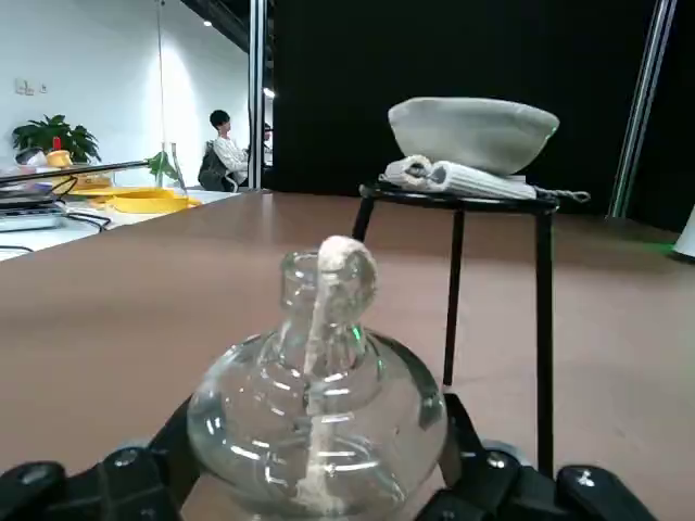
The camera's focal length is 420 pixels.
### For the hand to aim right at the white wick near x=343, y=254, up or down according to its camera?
up

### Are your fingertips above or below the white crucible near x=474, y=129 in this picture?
below

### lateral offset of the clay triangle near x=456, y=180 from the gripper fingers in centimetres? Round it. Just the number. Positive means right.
4

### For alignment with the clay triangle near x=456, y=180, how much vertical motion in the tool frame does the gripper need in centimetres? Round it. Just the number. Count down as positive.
-8

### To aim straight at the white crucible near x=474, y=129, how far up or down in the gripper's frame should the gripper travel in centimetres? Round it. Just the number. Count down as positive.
-10

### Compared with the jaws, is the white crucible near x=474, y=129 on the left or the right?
right

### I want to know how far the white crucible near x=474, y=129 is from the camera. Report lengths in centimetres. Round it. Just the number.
14

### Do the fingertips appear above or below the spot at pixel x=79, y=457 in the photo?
above

